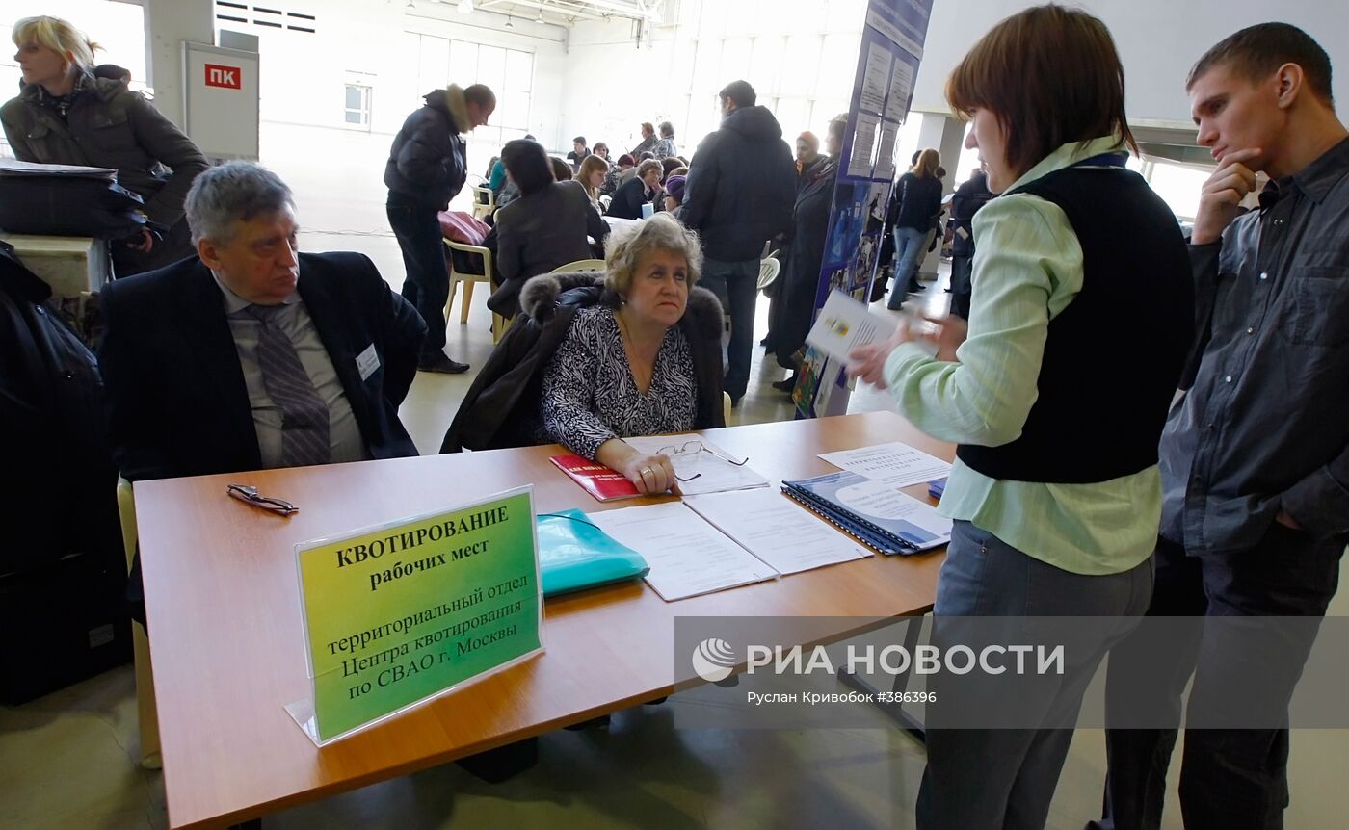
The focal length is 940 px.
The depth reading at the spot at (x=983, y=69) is 1.16 m.
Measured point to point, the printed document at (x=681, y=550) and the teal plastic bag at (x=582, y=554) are 0.19 m apart.
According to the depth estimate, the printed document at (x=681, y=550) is 1.53 m from the camera.
